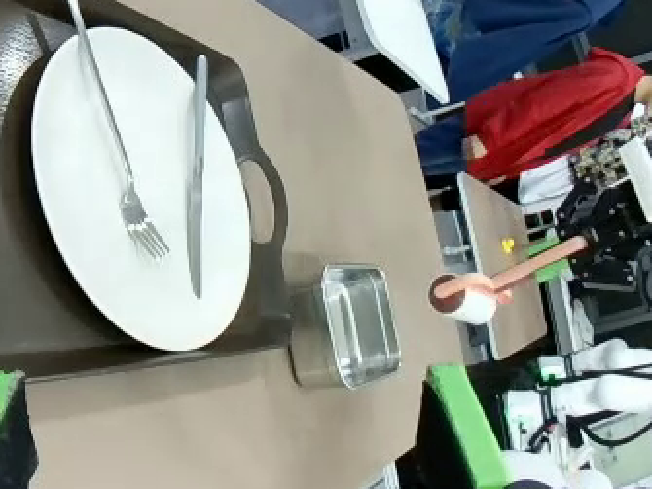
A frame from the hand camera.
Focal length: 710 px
<question>From the camera, how far is pixel (x=508, y=8) in millimetres?</question>
<answer>1841</answer>
<question>Would you say pixel (x=594, y=412) or pixel (x=419, y=322) is farther from the camera?</question>
<answer>pixel (x=594, y=412)</answer>
<question>From this vantage point, how far off is pixel (x=600, y=263) in millimetres?</question>
<answer>698</answer>
<question>How far from the camera would you say pixel (x=180, y=472) is in millimetres?</question>
<answer>508</answer>
<question>Is it pixel (x=481, y=242) or pixel (x=259, y=94) that's closer to the camera?</question>
<answer>pixel (x=259, y=94)</answer>
